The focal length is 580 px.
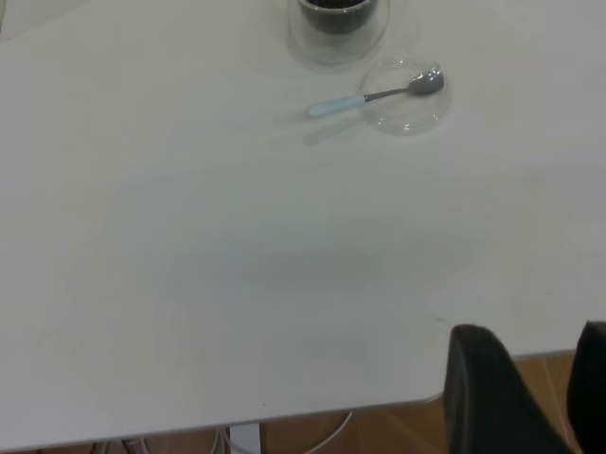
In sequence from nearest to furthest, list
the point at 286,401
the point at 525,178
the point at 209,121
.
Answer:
the point at 286,401 → the point at 525,178 → the point at 209,121

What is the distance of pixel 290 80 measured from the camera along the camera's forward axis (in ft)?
1.906

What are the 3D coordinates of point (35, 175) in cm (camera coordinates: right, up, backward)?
(-26.1, 5.5, -55.7)

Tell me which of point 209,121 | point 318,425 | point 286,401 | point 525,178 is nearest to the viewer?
point 286,401

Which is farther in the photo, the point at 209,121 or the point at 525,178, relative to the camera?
the point at 209,121

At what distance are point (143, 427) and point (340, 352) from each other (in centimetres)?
16.1

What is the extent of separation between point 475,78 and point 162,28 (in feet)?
1.084

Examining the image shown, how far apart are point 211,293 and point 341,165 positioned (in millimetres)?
166

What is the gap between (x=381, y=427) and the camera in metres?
1.252

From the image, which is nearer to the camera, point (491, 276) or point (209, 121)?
point (491, 276)

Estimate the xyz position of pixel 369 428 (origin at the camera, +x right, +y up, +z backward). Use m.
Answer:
(0.130, -0.421, -1.254)

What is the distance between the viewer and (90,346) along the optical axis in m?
0.479

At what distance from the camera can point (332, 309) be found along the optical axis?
474 mm

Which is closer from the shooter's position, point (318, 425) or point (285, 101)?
point (285, 101)

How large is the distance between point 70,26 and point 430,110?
0.399m

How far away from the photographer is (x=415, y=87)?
0.561 meters

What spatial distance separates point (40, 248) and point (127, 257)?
0.268ft

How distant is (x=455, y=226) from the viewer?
49.7 cm

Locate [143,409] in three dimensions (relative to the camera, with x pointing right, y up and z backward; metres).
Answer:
(-0.129, -0.137, -0.453)

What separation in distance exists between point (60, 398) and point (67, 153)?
0.771ft

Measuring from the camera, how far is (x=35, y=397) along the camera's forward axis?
465 millimetres

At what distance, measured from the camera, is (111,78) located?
60.1cm

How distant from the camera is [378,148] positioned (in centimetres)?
53.8
